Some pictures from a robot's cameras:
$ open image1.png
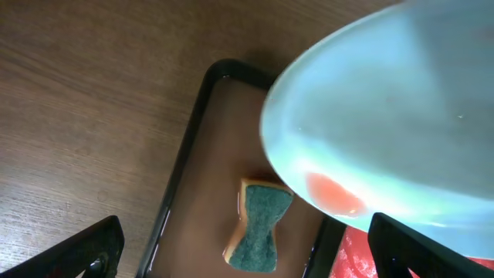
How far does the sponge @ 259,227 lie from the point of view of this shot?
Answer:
25.8 cm
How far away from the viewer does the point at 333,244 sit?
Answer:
27.0 cm
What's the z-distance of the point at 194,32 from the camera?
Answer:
27.2 cm
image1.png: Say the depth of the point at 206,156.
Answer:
27.4 cm
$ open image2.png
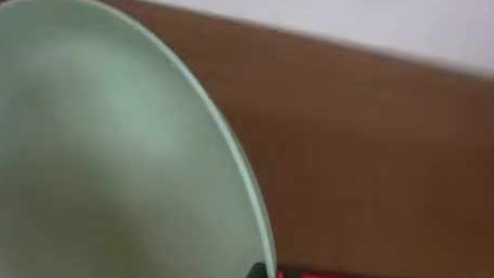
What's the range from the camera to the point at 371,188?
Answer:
38.7 cm
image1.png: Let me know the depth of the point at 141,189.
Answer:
26.8 cm
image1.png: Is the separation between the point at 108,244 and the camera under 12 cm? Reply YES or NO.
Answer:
YES
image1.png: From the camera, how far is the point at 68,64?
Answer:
25.5 cm
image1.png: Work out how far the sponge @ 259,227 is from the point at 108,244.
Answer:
19.0 cm
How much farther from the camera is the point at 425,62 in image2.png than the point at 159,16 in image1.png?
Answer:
26.0 cm
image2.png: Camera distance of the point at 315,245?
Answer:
33.6 cm
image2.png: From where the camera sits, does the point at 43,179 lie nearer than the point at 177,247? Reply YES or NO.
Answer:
NO
